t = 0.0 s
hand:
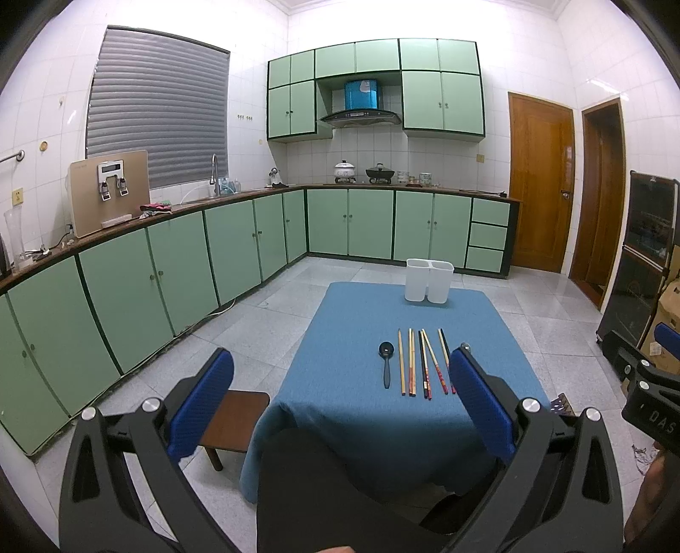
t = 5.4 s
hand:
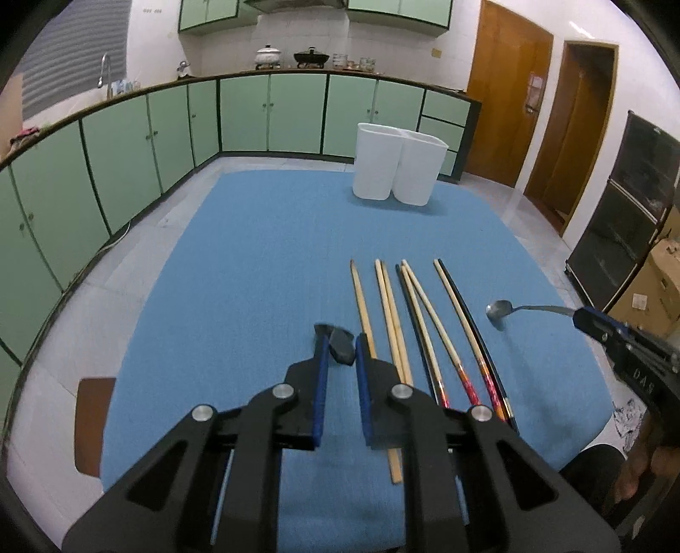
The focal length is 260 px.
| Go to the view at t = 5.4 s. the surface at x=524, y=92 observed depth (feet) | 5 |
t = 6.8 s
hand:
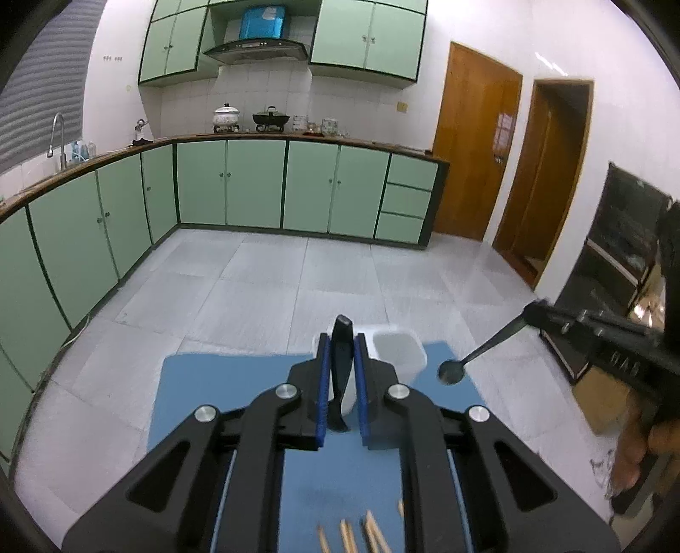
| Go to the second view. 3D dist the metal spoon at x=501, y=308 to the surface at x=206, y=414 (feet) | 1 |
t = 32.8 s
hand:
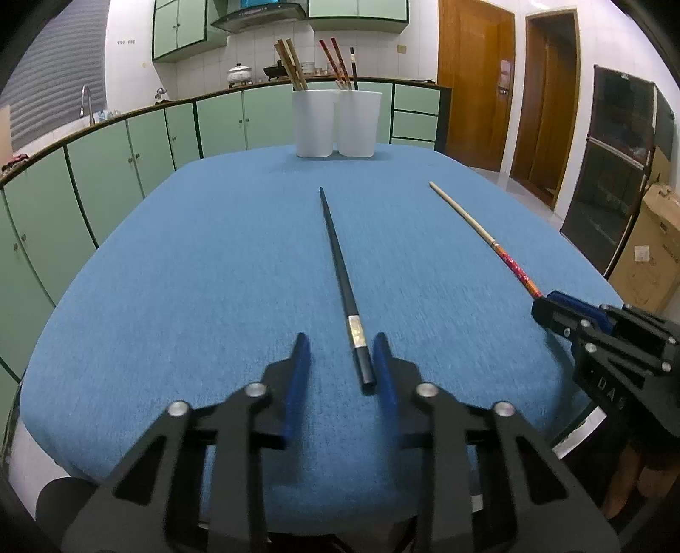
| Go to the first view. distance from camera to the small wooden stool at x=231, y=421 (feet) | 2 |
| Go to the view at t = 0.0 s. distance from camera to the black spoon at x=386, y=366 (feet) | 2 |
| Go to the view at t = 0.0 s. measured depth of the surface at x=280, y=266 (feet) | 8 |
